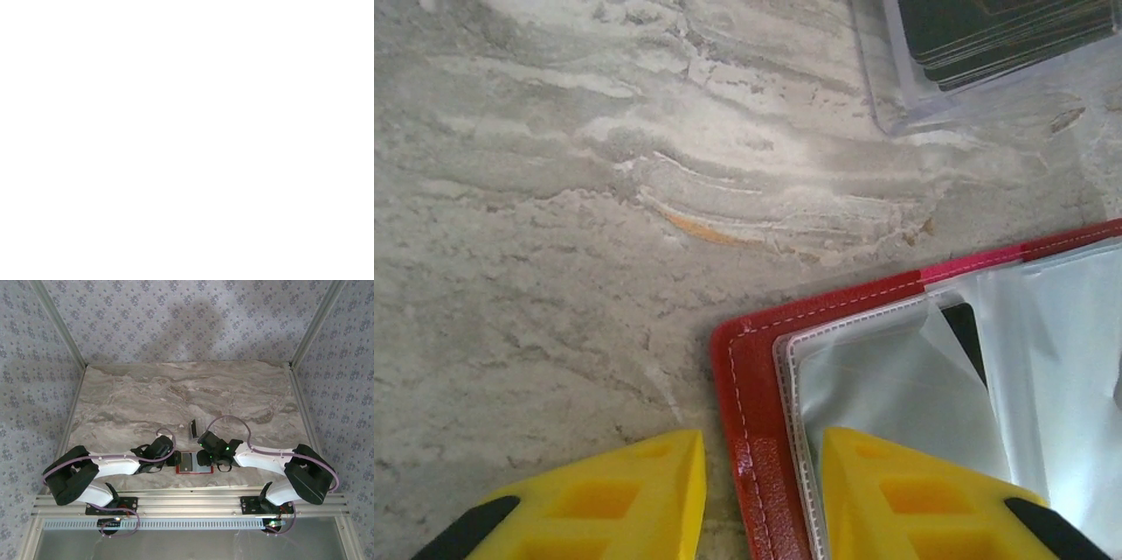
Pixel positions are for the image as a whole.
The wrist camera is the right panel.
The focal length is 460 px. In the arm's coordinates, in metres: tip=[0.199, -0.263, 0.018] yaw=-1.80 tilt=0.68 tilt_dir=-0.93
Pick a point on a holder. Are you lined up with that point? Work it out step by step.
Holder: pixel (751, 397)
Going straight down, the gripper lands at: (755, 450)
Offset right in the image ≈ -0.002 m
Offset up in the image ≈ 0.011 m
Image right, in the arm's axes = (cos(yaw), sin(yaw)) = (cos(-1.80), sin(-1.80)) = (-0.227, -0.974)
Image up, in the arm's axes = (-sin(yaw), cos(yaw)) = (0.974, -0.227)
Move = offset right × image right + offset up × image up = -0.002 × (-0.227, -0.974) + 0.011 × (0.974, -0.227) = (0.011, -0.001) m
New position = tip + move = (0.199, -0.263) + (0.011, -0.001) = (0.210, -0.264) m
Length of the move = √(0.011² + (-0.001)²) = 0.011 m
Lined up (within 0.02 m)? 0.011 < 0.02, so yes
